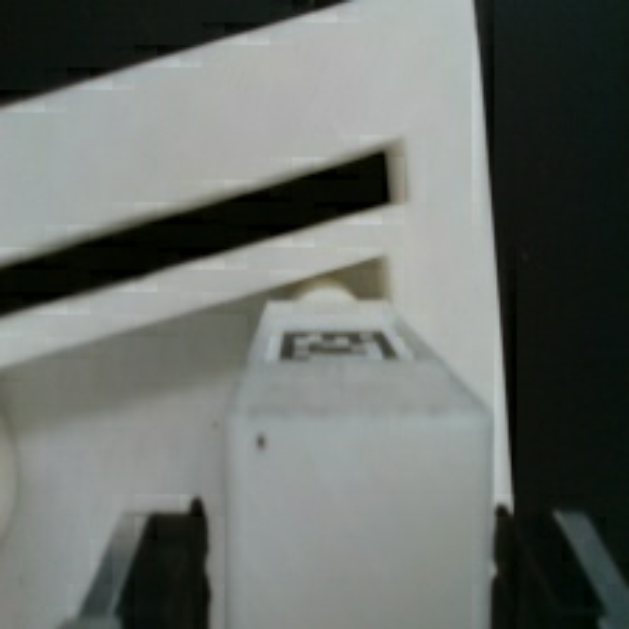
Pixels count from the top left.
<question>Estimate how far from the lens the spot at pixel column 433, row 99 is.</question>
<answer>about 4.3 in</answer>
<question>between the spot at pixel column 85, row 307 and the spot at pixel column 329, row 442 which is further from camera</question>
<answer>the spot at pixel column 85, row 307</answer>
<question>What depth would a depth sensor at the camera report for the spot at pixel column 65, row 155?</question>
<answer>about 4.3 in</answer>
